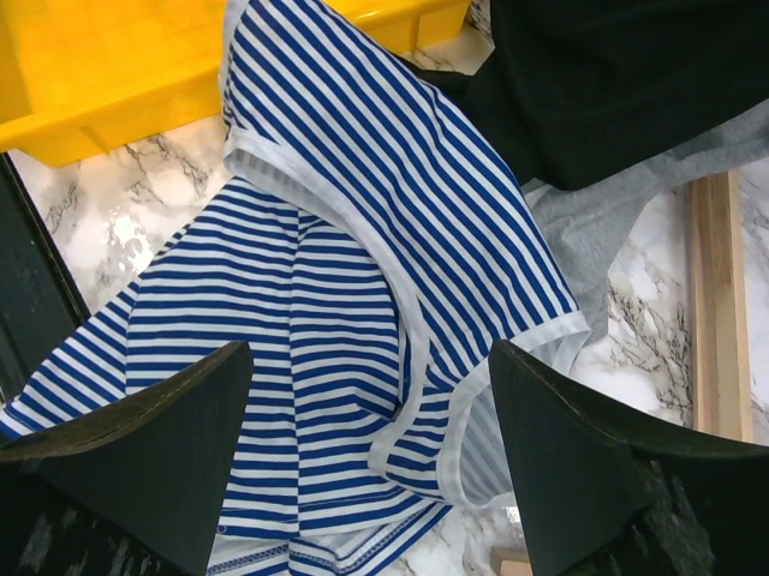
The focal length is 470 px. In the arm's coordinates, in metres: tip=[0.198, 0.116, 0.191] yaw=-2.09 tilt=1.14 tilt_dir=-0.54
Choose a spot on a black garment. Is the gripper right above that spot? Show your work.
Black garment: at (591, 87)
Spot straight below the gripper: (368, 383)
Offset right in the image: about 0.122 m
Offset up in the image: about 0.155 m
Image right, in the arm's axes = (cos(yaw), sin(yaw)) = (cos(-2.09), sin(-2.09)) = (-0.496, -0.868)
Image up, in the arm's axes = (-sin(yaw), cos(yaw)) = (0.868, -0.496)
Move = offset right * image right + offset up * image up = 0.122 * (-0.496, -0.868) + 0.155 * (0.868, -0.496) = (0.074, -0.183) m
New position = tip + move = (0.198, 0.116) + (0.074, -0.183) = (0.272, -0.067) m
Distance to move = sqrt(0.074^2 + (-0.183)^2) = 0.197 m
Lined up (within 0.02 m)? 0.197 >= 0.02, so no
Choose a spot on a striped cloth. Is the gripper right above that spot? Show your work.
Striped cloth: at (369, 249)
Spot straight below the gripper: (368, 383)
Offset right in the image: about 0.001 m
Offset up in the image: about 0.086 m
Image right, in the arm's axes = (cos(yaw), sin(yaw)) = (cos(-2.09), sin(-2.09)) = (-0.496, -0.868)
Image up, in the arm's axes = (-sin(yaw), cos(yaw)) = (0.868, -0.496)
Move = offset right * image right + offset up * image up = 0.001 * (-0.496, -0.868) + 0.086 * (0.868, -0.496) = (0.074, -0.044) m
New position = tip + move = (0.198, 0.116) + (0.074, -0.044) = (0.272, 0.072) m
Distance to move = sqrt(0.074^2 + (-0.044)^2) = 0.086 m
Lined up (within 0.02 m)? 0.086 >= 0.02, so no
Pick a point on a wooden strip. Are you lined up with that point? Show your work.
Wooden strip: at (716, 261)
Spot straight below the gripper: (368, 383)
Offset right in the image: about 0.241 m
Offset up in the image: about 0.082 m
Image right, in the arm's axes = (cos(yaw), sin(yaw)) = (cos(-2.09), sin(-2.09)) = (-0.496, -0.868)
Image up, in the arm's axes = (-sin(yaw), cos(yaw)) = (0.868, -0.496)
Move = offset right * image right + offset up * image up = 0.241 * (-0.496, -0.868) + 0.082 * (0.868, -0.496) = (-0.048, -0.250) m
New position = tip + move = (0.198, 0.116) + (-0.048, -0.250) = (0.150, -0.134) m
Distance to move = sqrt((-0.048)^2 + (-0.250)^2) = 0.255 m
Lined up (within 0.02 m)? 0.255 >= 0.02, so no
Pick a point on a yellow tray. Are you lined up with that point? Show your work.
Yellow tray: at (100, 75)
Spot straight below the gripper: (368, 383)
Offset right in the image: about -0.214 m
Offset up in the image: about 0.244 m
Image right, in the arm's axes = (cos(yaw), sin(yaw)) = (cos(-2.09), sin(-2.09)) = (-0.496, -0.868)
Image up, in the arm's axes = (-sin(yaw), cos(yaw)) = (0.868, -0.496)
Move = offset right * image right + offset up * image up = -0.214 * (-0.496, -0.868) + 0.244 * (0.868, -0.496) = (0.318, 0.065) m
New position = tip + move = (0.198, 0.116) + (0.318, 0.065) = (0.516, 0.181) m
Distance to move = sqrt(0.318^2 + 0.065^2) = 0.325 m
Lined up (within 0.02 m)? 0.325 >= 0.02, so no
